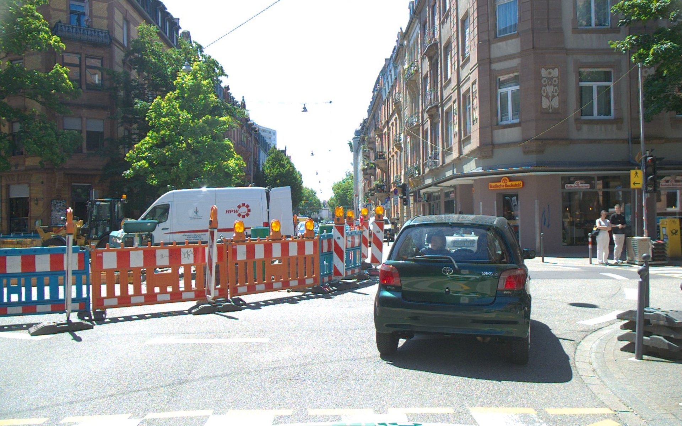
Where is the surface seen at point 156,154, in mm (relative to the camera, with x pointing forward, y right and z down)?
(27980, -9279, -2546)

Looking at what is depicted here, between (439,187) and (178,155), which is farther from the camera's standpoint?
(439,187)

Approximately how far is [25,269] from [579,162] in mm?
20525

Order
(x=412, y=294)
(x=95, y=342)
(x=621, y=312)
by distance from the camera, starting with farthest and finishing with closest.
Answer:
(x=95, y=342) → (x=621, y=312) → (x=412, y=294)

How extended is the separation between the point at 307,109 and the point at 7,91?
1814 centimetres

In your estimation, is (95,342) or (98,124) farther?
(98,124)

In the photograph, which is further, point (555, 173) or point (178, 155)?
point (178, 155)

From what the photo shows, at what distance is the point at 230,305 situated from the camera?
936 cm

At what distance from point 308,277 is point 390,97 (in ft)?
166

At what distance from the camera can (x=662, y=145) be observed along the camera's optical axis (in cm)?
2330

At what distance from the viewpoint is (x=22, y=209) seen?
4184 cm

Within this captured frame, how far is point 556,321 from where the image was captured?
8.26 m

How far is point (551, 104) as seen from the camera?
2320 centimetres

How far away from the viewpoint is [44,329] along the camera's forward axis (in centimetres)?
806

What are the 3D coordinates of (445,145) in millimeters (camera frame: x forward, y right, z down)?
(32585, 5622, -3499)

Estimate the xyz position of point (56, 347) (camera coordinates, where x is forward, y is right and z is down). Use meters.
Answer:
(6.91, -3.50, 1.58)

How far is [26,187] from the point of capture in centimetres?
3494

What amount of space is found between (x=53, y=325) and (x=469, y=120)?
2341cm

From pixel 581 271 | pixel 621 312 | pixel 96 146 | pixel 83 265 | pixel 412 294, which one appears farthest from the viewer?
pixel 96 146

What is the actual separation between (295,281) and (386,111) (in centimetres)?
5327

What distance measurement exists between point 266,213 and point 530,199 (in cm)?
1070

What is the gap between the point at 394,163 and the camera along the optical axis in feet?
194

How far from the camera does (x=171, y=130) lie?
3283cm
